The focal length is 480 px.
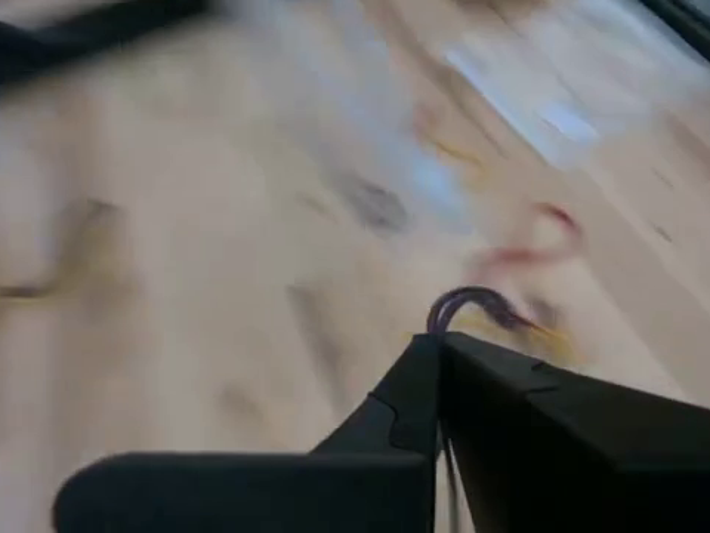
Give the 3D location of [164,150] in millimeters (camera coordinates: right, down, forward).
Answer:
(-155, -95, 406)

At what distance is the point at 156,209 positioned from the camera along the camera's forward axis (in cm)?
37.5

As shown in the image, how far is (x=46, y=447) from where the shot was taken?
294 millimetres

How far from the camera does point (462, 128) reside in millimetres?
366

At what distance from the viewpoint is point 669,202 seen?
30.4cm

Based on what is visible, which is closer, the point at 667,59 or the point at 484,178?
the point at 484,178

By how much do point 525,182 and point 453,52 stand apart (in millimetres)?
153

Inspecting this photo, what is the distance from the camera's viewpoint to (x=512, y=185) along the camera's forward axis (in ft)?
1.09

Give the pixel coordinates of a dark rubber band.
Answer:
(494,302)

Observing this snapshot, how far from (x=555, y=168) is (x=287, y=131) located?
0.21 m

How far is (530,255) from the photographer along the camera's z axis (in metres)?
0.30

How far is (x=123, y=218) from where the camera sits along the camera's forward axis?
37.6 cm

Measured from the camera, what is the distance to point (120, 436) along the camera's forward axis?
0.29 m

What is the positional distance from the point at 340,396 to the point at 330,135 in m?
0.21

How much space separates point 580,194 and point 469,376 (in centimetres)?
28.0

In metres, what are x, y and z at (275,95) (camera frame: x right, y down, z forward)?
(-0.067, -0.147, 0.419)

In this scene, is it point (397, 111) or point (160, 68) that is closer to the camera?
point (397, 111)
